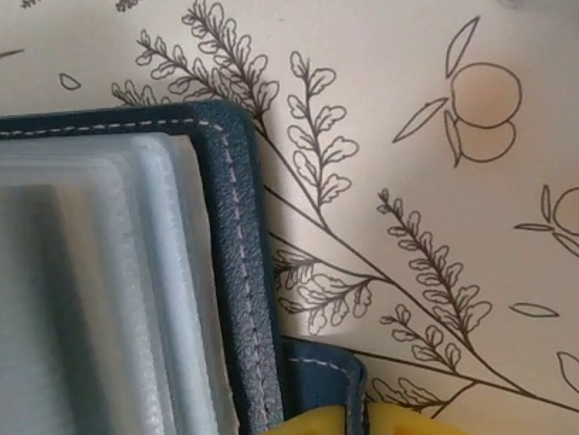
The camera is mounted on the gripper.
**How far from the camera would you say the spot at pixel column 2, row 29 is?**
10.1 cm.

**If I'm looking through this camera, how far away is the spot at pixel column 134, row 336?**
Maybe 8.7 cm.

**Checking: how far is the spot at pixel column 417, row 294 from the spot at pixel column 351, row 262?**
They're about 1.2 cm apart.

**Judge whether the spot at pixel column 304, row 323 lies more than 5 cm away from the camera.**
yes

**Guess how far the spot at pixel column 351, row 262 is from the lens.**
I'd estimate 8.7 cm.

